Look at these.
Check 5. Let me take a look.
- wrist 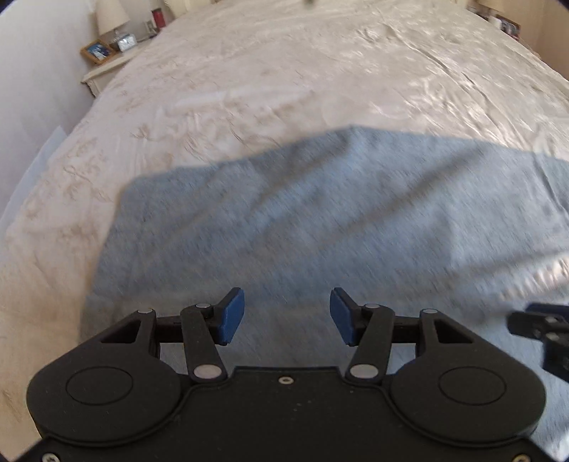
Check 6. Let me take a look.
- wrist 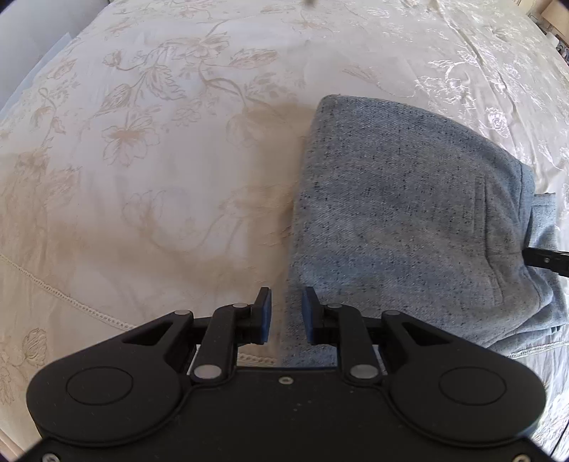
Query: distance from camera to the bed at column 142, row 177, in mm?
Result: Roughly 201 millimeters
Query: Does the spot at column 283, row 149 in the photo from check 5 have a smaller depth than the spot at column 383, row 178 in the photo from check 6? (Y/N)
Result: N
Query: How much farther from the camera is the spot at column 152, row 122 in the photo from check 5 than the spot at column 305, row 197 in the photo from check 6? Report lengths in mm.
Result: 188 millimeters
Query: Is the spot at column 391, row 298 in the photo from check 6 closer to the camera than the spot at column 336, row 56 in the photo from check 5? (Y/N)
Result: Y
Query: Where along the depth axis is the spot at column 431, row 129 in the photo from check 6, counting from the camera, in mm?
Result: Roughly 180 millimeters
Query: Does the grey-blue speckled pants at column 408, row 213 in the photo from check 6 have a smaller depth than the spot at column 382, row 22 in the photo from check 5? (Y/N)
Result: Y
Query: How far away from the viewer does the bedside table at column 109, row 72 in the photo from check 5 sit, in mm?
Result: Roughly 1027 millimeters
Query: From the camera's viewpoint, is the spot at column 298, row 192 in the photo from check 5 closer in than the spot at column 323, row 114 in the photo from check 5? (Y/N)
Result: Y
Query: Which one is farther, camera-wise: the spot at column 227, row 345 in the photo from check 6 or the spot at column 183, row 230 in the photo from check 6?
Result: The spot at column 183, row 230 in the photo from check 6
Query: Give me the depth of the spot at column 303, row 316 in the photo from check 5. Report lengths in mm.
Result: Roughly 187 millimeters
